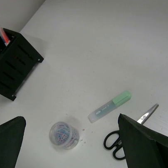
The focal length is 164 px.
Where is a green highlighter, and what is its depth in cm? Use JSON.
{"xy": [109, 106], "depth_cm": 40.9}
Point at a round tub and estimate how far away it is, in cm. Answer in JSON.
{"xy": [64, 135], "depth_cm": 38.1}
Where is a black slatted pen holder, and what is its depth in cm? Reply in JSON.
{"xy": [6, 67], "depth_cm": 49.6}
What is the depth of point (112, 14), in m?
0.551
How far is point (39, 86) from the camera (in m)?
0.547
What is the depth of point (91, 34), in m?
0.551
